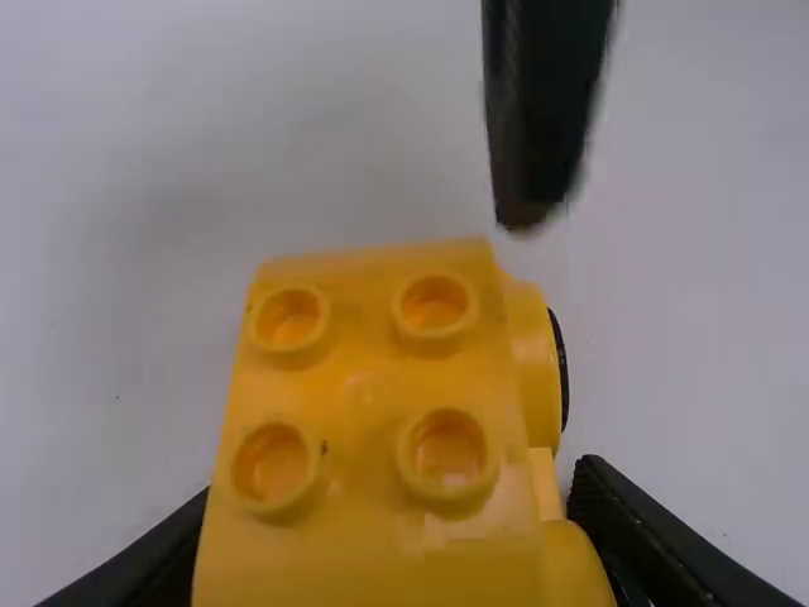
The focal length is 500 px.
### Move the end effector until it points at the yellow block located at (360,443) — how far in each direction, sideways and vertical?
left: 0.2 inches and up: 1.5 inches

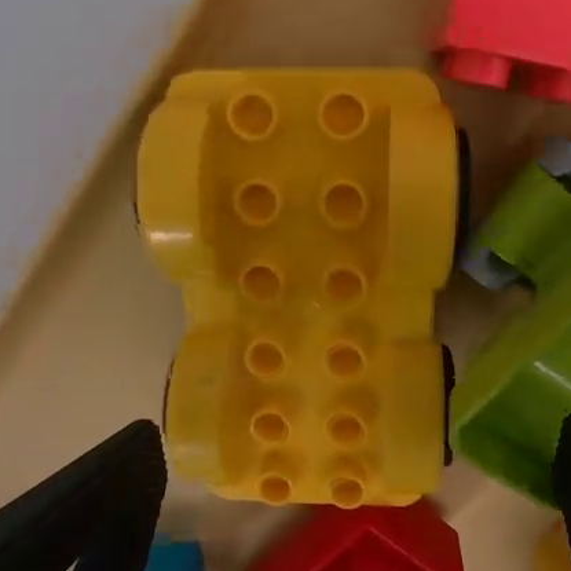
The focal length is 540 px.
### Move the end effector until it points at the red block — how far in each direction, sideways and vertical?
right: 0.1 inches and down: 1.9 inches

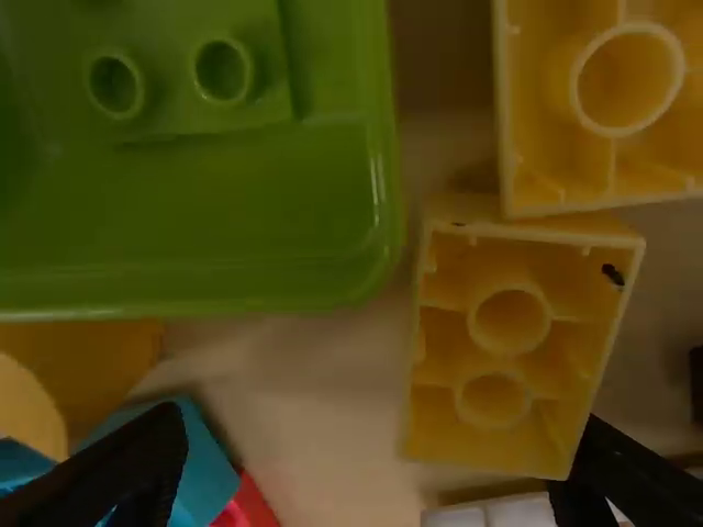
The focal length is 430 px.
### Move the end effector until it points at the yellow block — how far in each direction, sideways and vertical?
right: 0.9 inches and up: 1.2 inches

